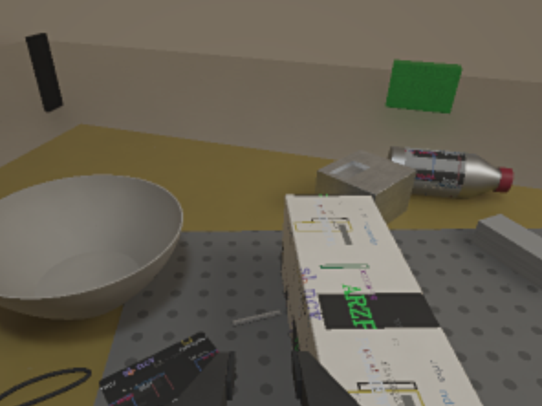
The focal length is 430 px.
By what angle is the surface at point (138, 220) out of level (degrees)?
53°.
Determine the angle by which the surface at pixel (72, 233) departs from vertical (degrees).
41°.
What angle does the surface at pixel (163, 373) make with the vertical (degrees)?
90°.
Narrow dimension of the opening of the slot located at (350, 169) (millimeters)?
23 millimetres.
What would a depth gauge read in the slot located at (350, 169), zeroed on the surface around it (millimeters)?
5 millimetres.
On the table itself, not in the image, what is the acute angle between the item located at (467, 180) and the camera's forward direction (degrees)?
81°.
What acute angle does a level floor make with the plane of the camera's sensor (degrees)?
59°.
